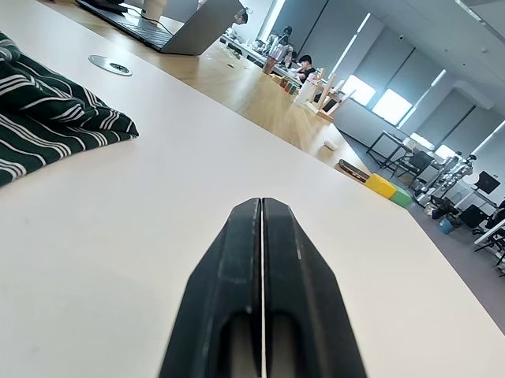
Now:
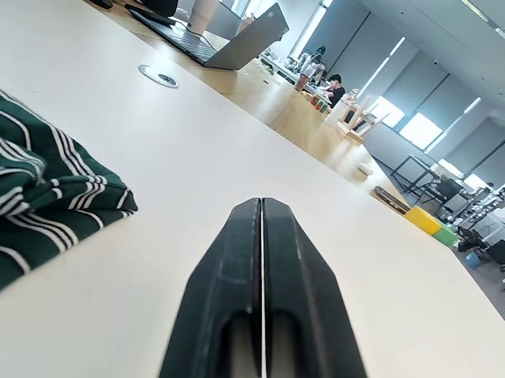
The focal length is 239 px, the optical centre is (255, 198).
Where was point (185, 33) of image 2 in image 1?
[140, 20]
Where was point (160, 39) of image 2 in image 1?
[112, 28]
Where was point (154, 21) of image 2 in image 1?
[103, 10]
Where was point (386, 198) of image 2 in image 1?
[348, 170]
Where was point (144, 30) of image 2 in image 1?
[93, 20]
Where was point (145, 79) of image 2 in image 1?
[95, 69]
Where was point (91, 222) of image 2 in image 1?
moved
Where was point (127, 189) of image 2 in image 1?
moved
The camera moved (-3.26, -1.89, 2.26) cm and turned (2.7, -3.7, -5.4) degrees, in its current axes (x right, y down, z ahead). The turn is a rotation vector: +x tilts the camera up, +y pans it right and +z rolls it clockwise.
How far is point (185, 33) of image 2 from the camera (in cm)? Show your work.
In image 1: (140, 20)
Lens distortion: small
Without the rotation = (140, 20) rotated by (-2.7, 3.7, 5.4) degrees = (177, 33)
Parallax in x = 177 − 185 = -8 px, too small to triangulate
Estimated depth ≈ 80.6 cm
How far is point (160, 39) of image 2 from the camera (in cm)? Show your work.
In image 1: (112, 28)
Lens distortion: small
Without the rotation = (112, 28) rotated by (-2.7, 3.7, 5.4) degrees = (151, 39)
Parallax in x = 151 − 160 = -9 px, too small to triangulate
Estimated depth ≈ 59.9 cm
